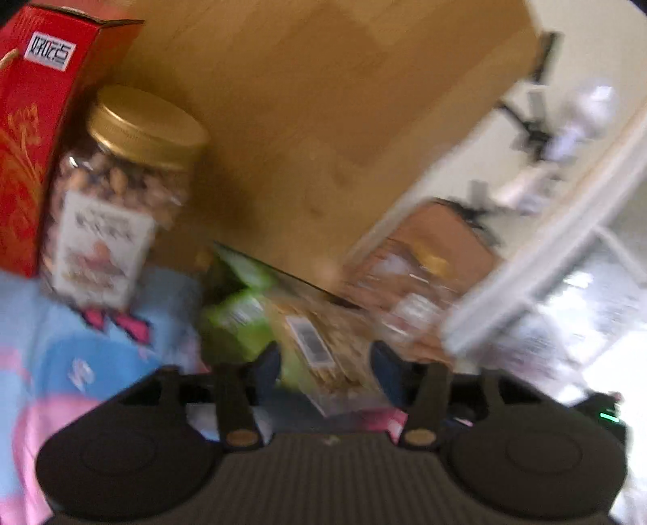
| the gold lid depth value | 0.125 metres |
